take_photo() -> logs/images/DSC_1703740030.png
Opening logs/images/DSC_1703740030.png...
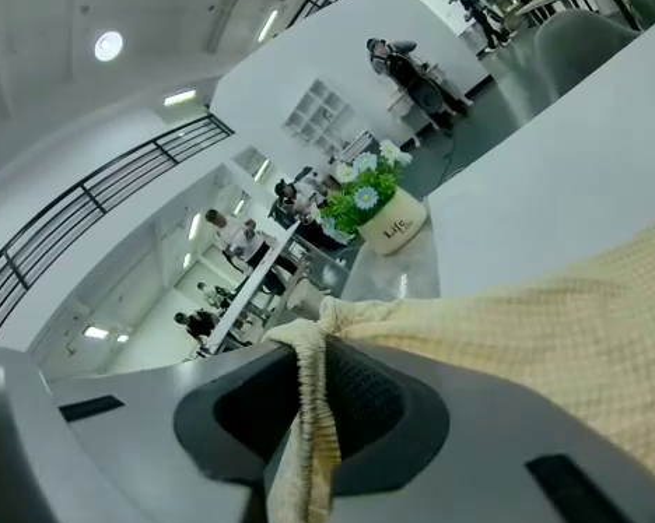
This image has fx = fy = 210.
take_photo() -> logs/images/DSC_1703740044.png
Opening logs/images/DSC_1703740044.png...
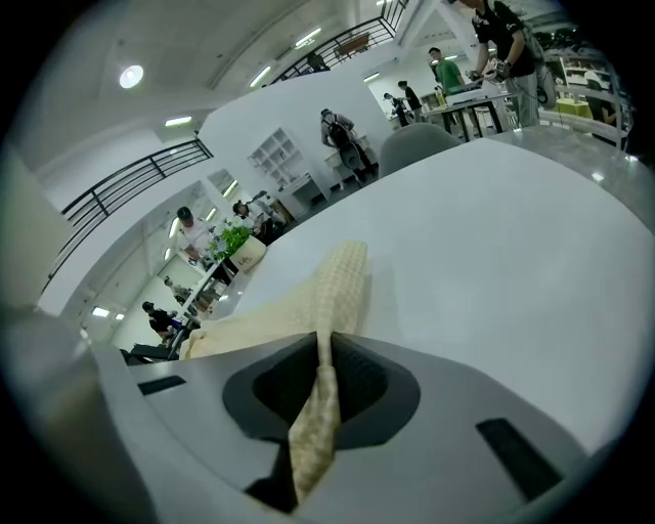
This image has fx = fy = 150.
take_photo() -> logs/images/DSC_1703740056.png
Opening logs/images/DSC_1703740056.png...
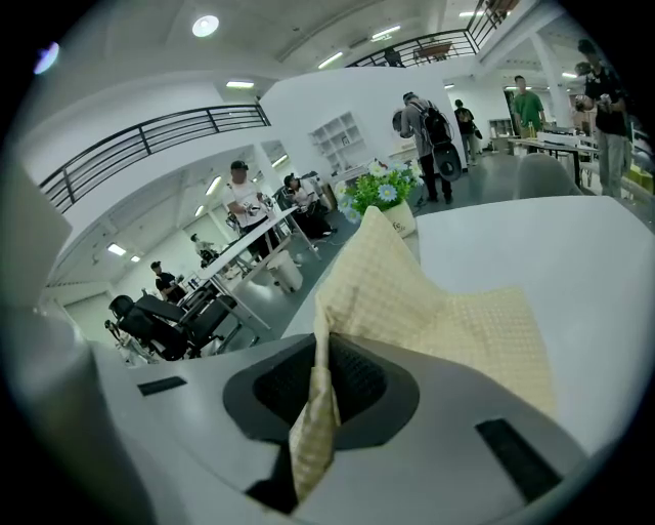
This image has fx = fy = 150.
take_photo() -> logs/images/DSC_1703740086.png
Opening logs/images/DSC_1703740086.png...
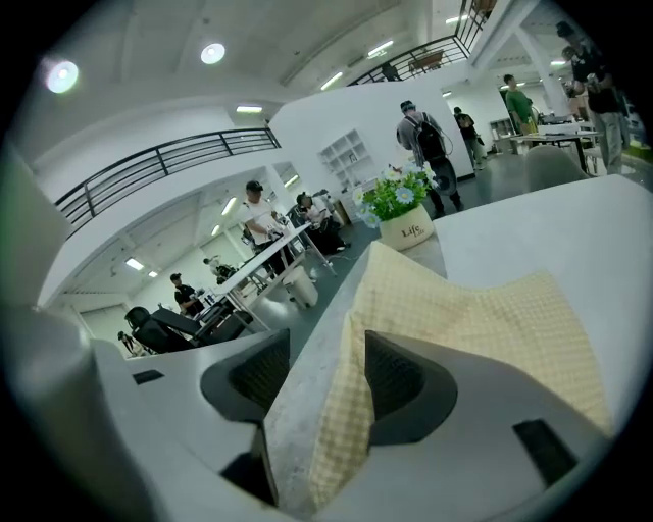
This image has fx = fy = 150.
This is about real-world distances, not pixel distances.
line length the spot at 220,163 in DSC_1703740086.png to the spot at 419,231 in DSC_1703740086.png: 3.81 meters
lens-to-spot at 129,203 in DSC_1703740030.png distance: 2.27 meters
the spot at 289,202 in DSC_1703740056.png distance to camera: 2.62 meters
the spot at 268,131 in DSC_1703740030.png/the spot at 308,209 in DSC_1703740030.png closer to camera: the spot at 308,209 in DSC_1703740030.png
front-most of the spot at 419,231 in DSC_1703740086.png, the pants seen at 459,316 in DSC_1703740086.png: the pants seen at 459,316 in DSC_1703740086.png
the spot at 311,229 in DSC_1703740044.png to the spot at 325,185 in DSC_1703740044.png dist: 3.48 meters
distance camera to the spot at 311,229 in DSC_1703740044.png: 0.41 meters
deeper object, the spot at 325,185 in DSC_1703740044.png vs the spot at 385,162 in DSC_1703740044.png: the spot at 325,185 in DSC_1703740044.png
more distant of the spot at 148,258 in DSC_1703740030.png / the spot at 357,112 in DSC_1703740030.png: the spot at 148,258 in DSC_1703740030.png
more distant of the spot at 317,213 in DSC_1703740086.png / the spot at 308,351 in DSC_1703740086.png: the spot at 317,213 in DSC_1703740086.png
